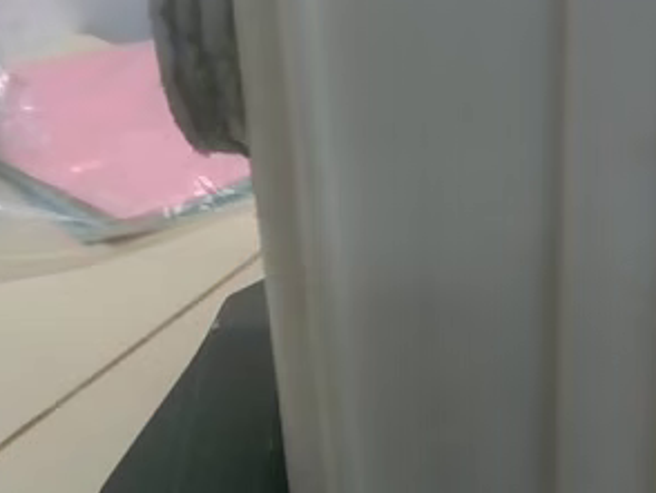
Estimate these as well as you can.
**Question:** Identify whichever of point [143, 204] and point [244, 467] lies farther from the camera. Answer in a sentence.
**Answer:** Point [143, 204] is deeper.

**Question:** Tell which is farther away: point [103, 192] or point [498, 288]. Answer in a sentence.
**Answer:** Point [103, 192] is more distant.

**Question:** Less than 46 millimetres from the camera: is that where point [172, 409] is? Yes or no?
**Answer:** no

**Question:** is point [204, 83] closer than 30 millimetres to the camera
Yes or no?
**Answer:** no

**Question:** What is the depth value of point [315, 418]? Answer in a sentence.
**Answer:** I'd say 59 millimetres.

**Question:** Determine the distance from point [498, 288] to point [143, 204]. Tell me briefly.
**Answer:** Just about 548 millimetres.

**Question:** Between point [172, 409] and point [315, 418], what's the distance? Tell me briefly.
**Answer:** About 15 millimetres apart.

